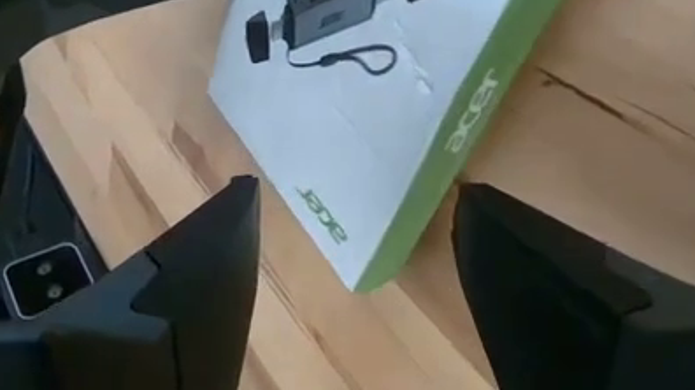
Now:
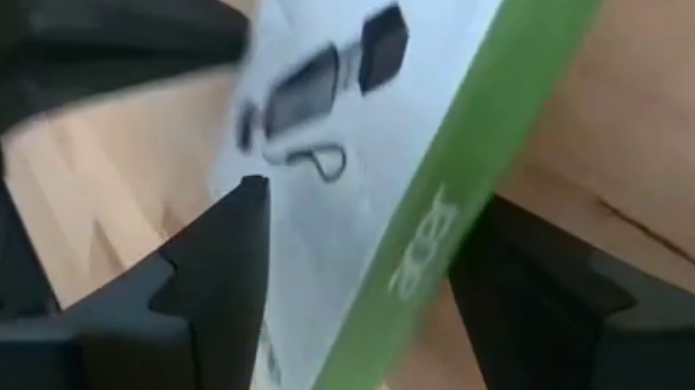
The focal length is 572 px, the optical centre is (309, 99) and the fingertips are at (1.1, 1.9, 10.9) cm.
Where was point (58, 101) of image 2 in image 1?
[75, 22]
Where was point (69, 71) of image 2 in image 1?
out of view
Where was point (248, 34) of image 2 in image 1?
out of view
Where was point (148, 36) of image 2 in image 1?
out of view
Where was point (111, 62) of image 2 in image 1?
out of view
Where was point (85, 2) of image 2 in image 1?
out of view
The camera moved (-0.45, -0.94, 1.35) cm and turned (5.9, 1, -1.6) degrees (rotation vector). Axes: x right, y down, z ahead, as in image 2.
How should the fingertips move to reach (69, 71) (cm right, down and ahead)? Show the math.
Match in image 1: out of view, so can't triangulate
Depth ≈ 13.7 cm
Right of the camera = (x - centre x) * depth / focal length = (69 - 309) * 13.7 / 572 = -5.7 cm
Down from the camera = (y - centre y) * depth / focal length = (71 - 99) * 13.7 / 572 = -0.7 cm
From the fingertips = (right, down, depth) - fingertips = (-5.7, -0.7, 13.7) - (1.1, 1.9, 10.9) = (-6.8, -2.6, 2.8) cm
Between the fingers? no
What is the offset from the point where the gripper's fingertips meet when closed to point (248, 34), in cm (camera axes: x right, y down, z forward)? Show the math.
Match in image 1: out of view, so can't triangulate
Depth ≈ 14.4 cm
Right of the camera = (x - centre x) * depth / focal length = (248 - 309) * 14.4 / 572 = -1.5 cm
Down from the camera = (y - centre y) * depth / focal length = (34 - 99) * 14.4 / 572 = -1.6 cm
From the fingertips = (right, down, depth) - fingertips = (-1.5, -1.6, 14.4) - (1.1, 1.9, 10.9) = (-2.6, -3.5, 3.5) cm
Between the fingers? no
